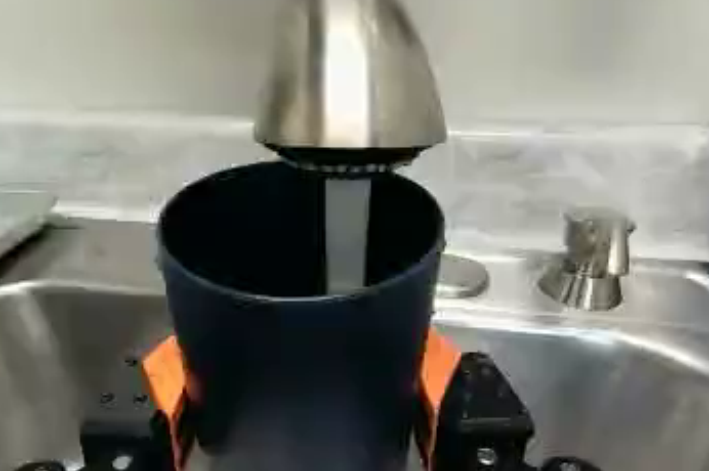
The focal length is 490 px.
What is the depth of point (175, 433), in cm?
12.7
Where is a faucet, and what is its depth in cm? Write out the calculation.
Position in the image: (582, 279)
Endpoints: (577, 308), (597, 208)
Size in the image = sqrt((597 - 577)^2 + (308 - 208)^2) = 102 px
Real size: about 6.9 cm
Distance = focal length * real size / size in the image = 490 * 6.9 / 102 = 33.1 cm
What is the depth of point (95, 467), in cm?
11.9
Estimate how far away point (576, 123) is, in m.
0.392
